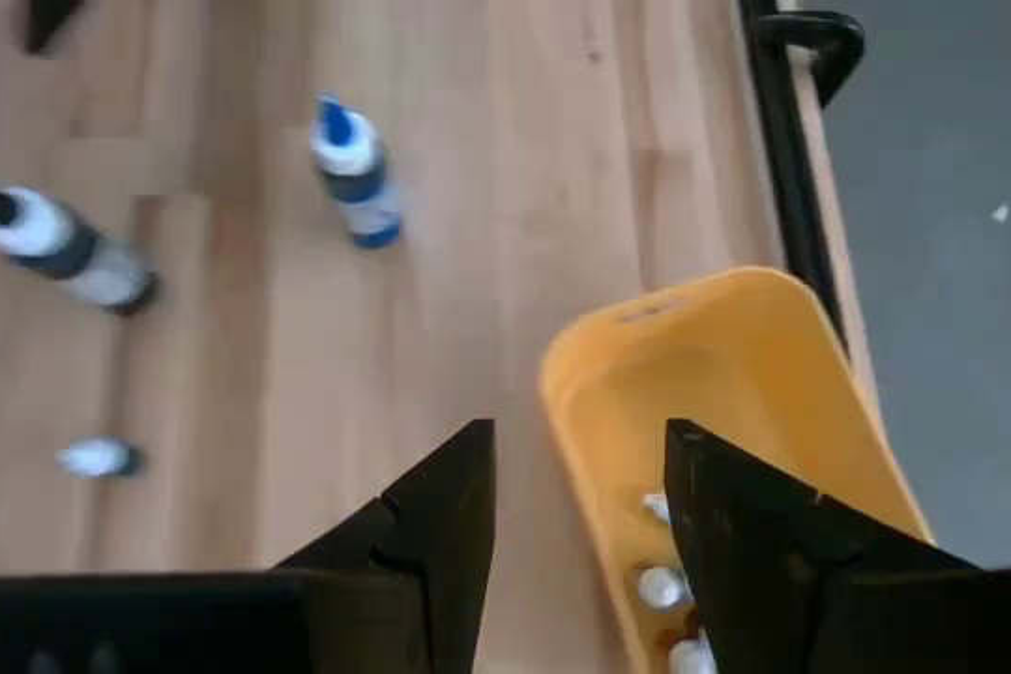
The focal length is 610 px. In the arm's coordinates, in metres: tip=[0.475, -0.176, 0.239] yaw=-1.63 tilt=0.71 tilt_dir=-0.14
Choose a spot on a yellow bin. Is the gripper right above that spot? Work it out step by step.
Yellow bin: at (712, 352)
Going straight down, the gripper lands at: (519, 519)
Error right in the picture ≈ 0.115 m
Error up in the picture ≈ 0.095 m
Picture right, in the arm's axes = (cos(yaw), sin(yaw)) = (cos(-1.63), sin(-1.63)) = (-0.059, -0.998)
Picture up, in the arm's axes = (-sin(yaw), cos(yaw)) = (0.998, -0.059)
Move = error right × picture right + error up × picture up = 0.115 × (-0.059, -0.998) + 0.095 × (0.998, -0.059) = (0.088, -0.120) m
Goal = tip + move = (0.475, -0.176) + (0.088, -0.120) = (0.563, -0.296) m
Distance to move = √(0.088² + (-0.120)²) = 0.149 m
Lined up (within 0.02 m)? 0.149 ≥ 0.02, so no
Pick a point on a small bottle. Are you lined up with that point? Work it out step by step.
Small bottle: at (345, 143)
Going straight down, the gripper lands at: (519, 519)
Error right in the picture ≈ -0.087 m
Error up in the picture ≈ 0.159 m
Picture right, in the arm's axes = (cos(yaw), sin(yaw)) = (cos(-1.63), sin(-1.63)) = (-0.059, -0.998)
Picture up, in the arm's axes = (-sin(yaw), cos(yaw)) = (0.998, -0.059)
Move = error right × picture right + error up × picture up = -0.087 × (-0.059, -0.998) + 0.159 × (0.998, -0.059) = (0.164, 0.077) m
Goal = tip + move = (0.475, -0.176) + (0.164, 0.077) = (0.639, -0.099) m
Distance to move = √(0.164² + 0.077²) = 0.181 m
Lined up (within 0.02 m)? 0.181 ≥ 0.02, so no
